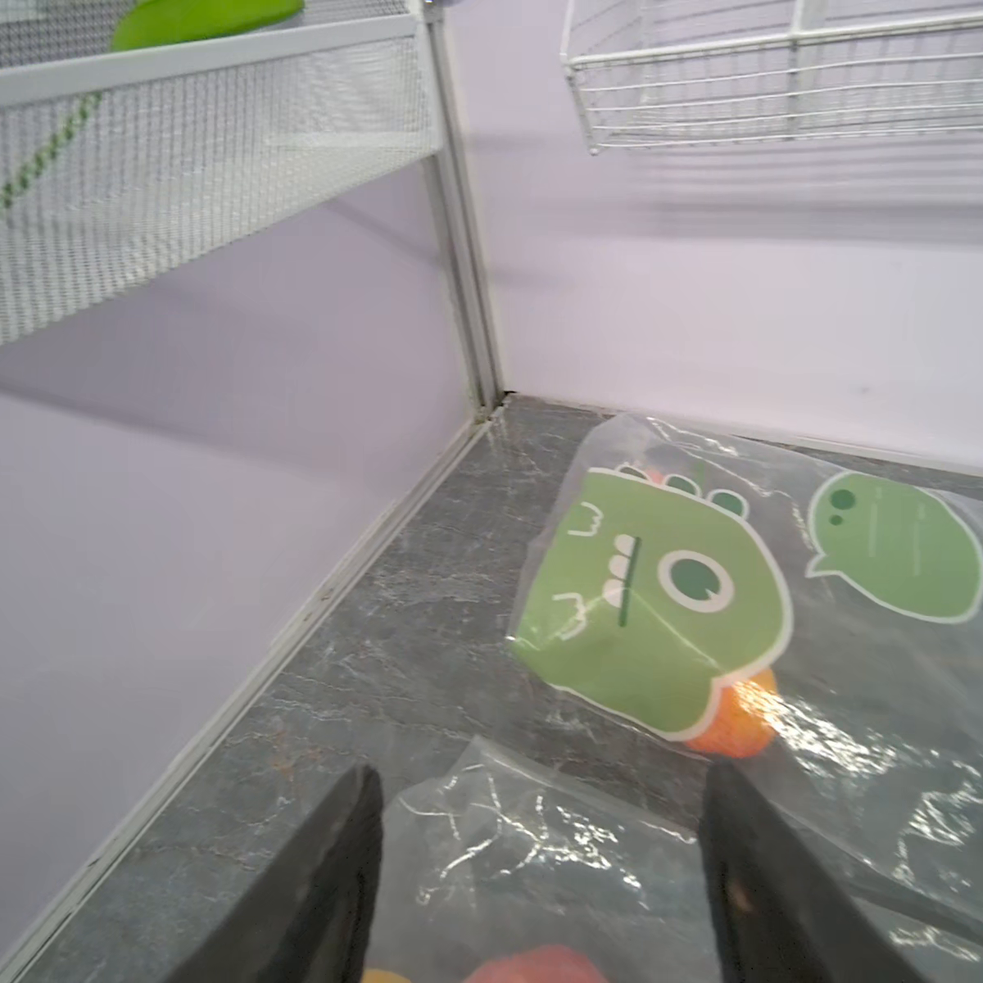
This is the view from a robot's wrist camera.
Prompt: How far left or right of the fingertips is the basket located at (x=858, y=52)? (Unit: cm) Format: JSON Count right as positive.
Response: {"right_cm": 16.0}

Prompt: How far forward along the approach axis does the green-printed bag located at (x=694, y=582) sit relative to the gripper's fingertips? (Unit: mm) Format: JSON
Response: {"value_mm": 208}

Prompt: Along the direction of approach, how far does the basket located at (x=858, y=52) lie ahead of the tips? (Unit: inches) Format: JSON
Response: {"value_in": 10.4}

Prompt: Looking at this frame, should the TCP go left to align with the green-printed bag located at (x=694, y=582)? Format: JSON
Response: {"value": false}

